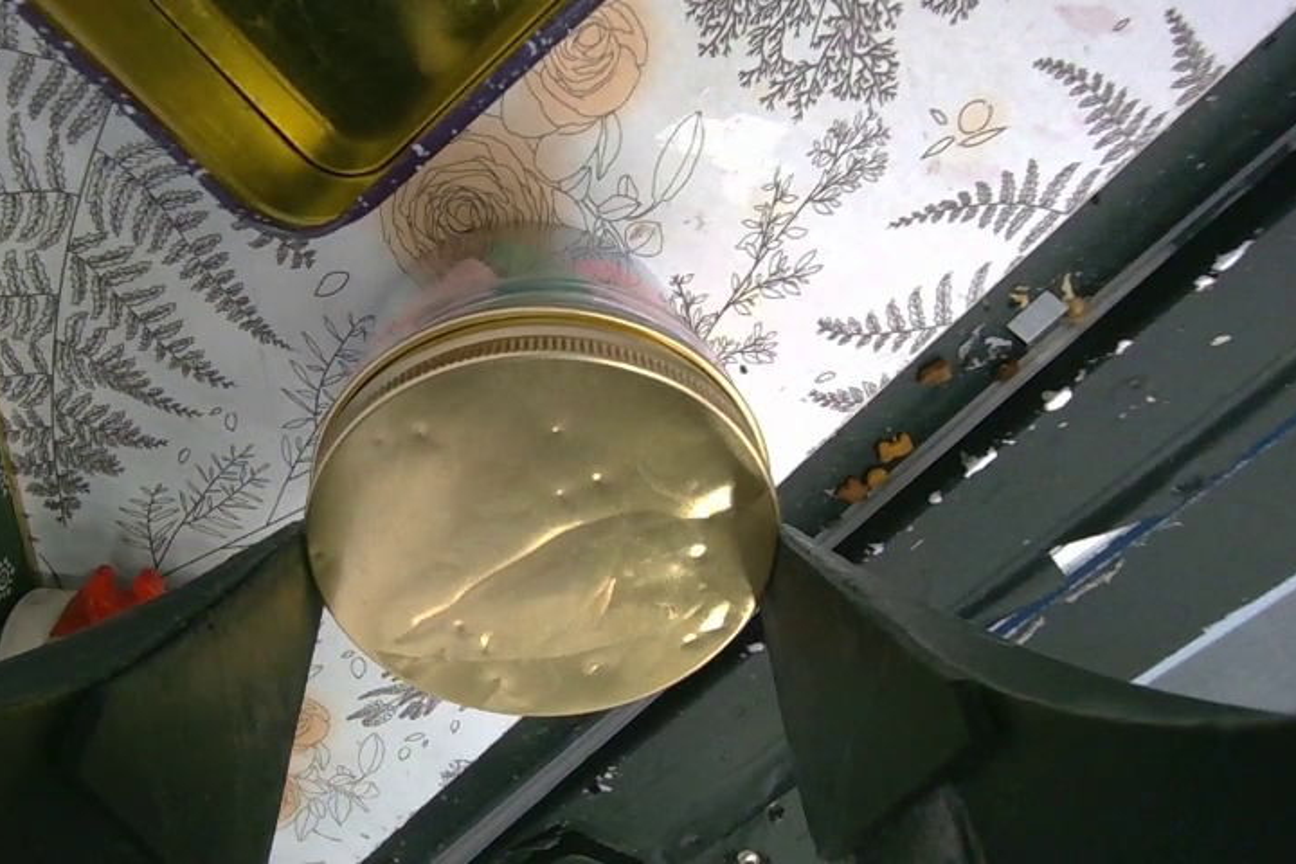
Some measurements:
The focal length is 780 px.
Hey, how wide's the gold lid at pixel (542, 504)?

78 mm

Give the depth of the gold lid at pixel (542, 504) relative to the camera.

126 mm

